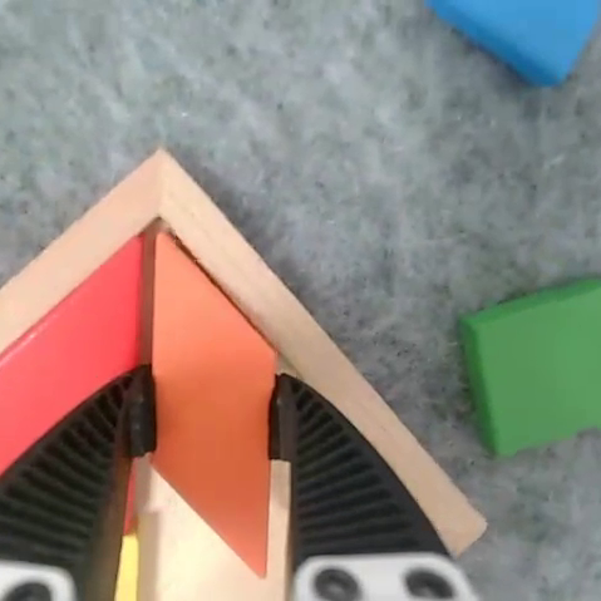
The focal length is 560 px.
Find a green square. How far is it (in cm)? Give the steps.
Pixel: (540, 350)
Edge pixels: (533, 295), (568, 436)
Size in the image = sqrt((568 - 533)^2 + (436 - 295)^2) = 145 px
True size: about 3.6 cm
Distance = focal length * true size / size in the image = 560 * 3.6 / 145 = 13.9 cm
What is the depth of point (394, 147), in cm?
12.7
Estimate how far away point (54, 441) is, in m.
0.097
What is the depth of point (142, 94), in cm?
11.7
